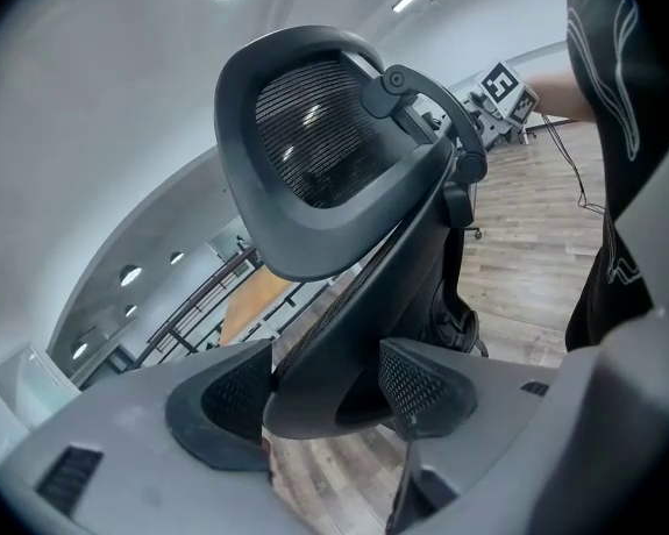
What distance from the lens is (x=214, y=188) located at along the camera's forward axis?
4.32m

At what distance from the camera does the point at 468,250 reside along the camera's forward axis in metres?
1.34

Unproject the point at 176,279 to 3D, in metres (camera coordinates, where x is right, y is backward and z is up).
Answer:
(-5.717, -5.001, -0.540)

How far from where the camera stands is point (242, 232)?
6.66 meters

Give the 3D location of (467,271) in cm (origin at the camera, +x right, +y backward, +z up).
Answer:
(103.7, -120.7, -4.5)

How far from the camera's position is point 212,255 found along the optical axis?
19.590 feet

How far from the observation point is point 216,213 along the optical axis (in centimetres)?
524.9

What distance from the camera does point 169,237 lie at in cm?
402.1

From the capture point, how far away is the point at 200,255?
5707 millimetres

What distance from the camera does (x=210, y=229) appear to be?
18.022 ft

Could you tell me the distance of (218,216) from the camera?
17.720ft
